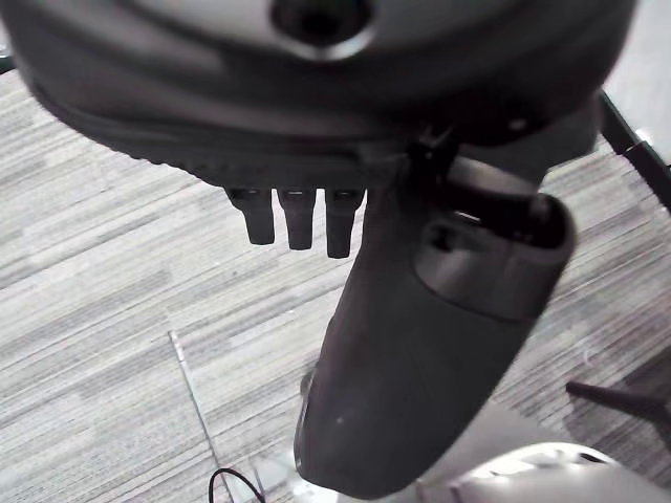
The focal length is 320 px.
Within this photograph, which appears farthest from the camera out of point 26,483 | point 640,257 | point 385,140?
point 640,257

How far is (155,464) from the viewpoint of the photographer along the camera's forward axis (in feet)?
1.746

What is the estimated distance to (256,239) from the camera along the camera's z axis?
0.467 ft

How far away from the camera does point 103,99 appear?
5.1 cm

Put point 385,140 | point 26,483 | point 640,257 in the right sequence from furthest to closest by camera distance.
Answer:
point 640,257 > point 26,483 > point 385,140

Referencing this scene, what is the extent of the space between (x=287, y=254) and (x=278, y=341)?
17.0 centimetres

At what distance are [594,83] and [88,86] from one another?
7.9cm

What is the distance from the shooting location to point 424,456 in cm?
9.6

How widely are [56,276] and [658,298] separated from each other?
119.9 cm

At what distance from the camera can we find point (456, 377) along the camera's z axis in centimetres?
8.1

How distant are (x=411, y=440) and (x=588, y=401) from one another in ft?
2.235

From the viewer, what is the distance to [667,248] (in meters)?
0.652

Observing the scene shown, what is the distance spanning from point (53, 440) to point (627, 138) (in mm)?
1307

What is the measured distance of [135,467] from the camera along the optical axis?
0.530 m

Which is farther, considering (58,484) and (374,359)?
(58,484)

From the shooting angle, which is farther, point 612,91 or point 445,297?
point 612,91

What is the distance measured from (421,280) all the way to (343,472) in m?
0.080

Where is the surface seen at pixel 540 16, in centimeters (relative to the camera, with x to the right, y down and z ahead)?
(2.6, -3.1, 3.9)

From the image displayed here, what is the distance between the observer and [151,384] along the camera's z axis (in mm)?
564

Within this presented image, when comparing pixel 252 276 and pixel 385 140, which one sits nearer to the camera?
pixel 385 140

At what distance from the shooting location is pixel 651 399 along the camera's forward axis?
427 millimetres

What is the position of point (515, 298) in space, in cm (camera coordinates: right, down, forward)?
(3.7, 0.7, 6.5)

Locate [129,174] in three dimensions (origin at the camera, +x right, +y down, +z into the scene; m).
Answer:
(-0.442, -0.187, 0.669)
